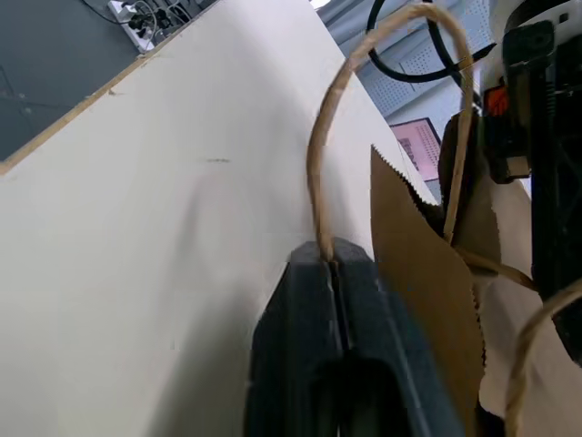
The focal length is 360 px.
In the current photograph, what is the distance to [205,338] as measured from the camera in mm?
95

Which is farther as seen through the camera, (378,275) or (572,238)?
(572,238)

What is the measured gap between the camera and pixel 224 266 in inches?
4.48

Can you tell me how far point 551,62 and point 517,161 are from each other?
0.110 feet

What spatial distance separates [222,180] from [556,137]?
0.116 metres

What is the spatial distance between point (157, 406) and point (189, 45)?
0.524 feet

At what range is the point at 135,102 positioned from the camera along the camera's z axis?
121 millimetres

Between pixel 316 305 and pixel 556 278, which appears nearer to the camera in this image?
pixel 316 305

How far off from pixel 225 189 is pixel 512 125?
108 mm

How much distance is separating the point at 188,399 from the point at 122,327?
0.023 m

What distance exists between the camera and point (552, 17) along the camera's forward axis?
13.0cm

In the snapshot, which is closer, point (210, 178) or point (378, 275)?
point (378, 275)

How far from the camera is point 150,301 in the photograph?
0.088m

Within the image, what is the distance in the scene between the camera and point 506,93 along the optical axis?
13.1 centimetres

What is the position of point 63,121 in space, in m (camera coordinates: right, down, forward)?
(-0.059, -0.025, 0.095)

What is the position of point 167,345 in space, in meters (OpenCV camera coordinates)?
(-0.029, 0.031, 0.086)

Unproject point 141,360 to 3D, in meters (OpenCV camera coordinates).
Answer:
(-0.033, 0.033, 0.080)

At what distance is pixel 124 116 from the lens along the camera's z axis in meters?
0.113

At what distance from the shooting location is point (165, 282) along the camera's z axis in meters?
0.094

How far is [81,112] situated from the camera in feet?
0.329

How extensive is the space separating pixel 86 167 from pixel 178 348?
52mm
